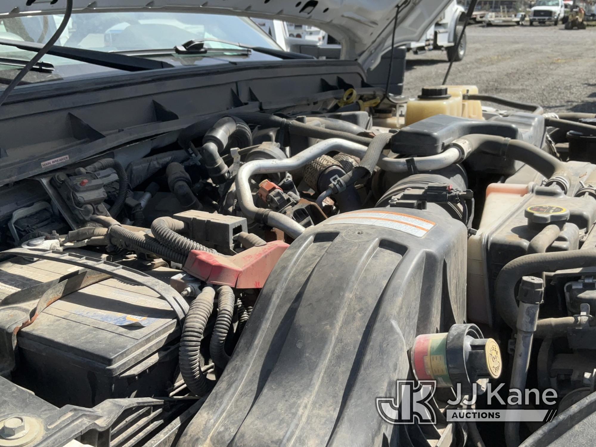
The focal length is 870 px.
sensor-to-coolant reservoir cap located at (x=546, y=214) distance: 1.3 m
